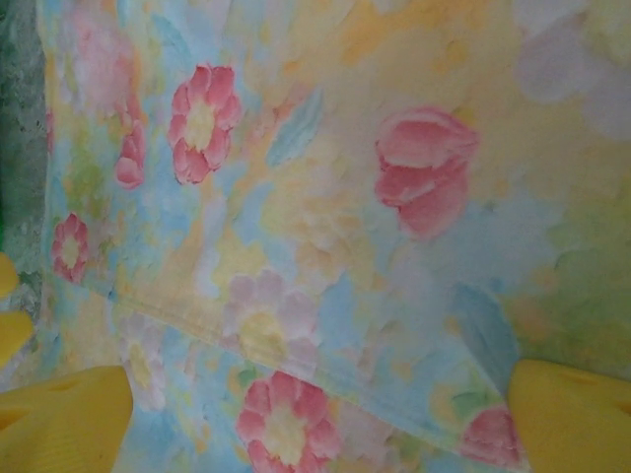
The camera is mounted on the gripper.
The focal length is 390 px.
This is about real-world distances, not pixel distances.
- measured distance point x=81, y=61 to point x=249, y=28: 16.4 centimeters
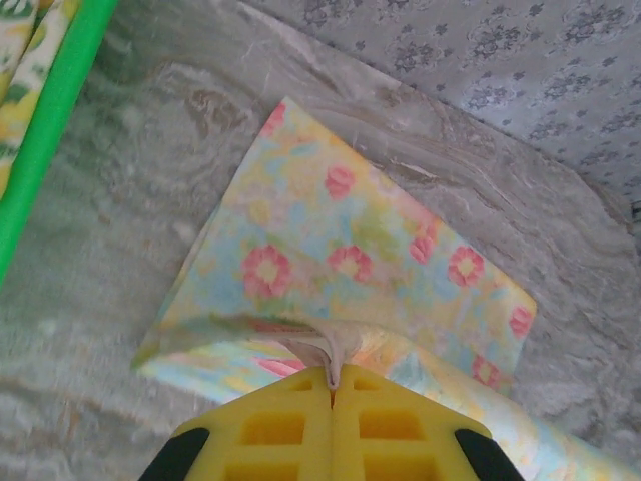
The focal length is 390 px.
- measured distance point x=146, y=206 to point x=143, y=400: 14.4 centimeters
